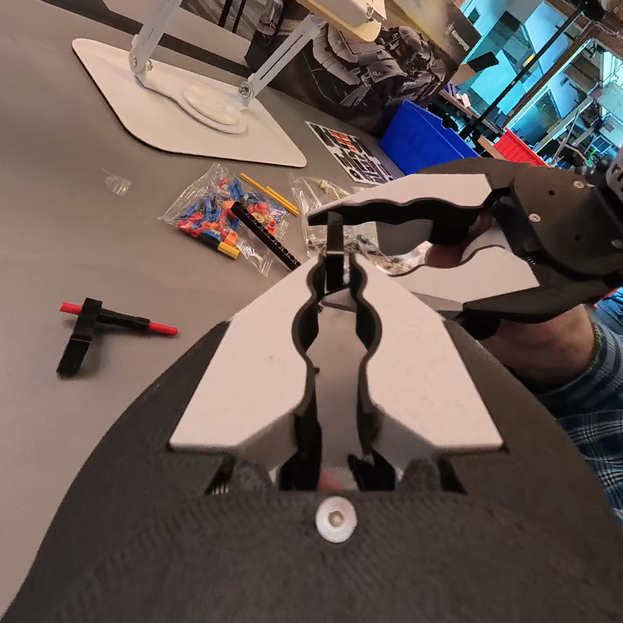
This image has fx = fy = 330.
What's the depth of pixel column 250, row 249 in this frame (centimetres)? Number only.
28.3
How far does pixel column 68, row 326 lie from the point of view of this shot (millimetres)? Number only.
182
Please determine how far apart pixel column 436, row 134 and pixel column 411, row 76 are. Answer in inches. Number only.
5.5
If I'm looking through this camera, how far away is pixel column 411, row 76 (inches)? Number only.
24.2
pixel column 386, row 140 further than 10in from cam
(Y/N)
Y
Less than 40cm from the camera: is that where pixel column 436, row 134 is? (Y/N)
N
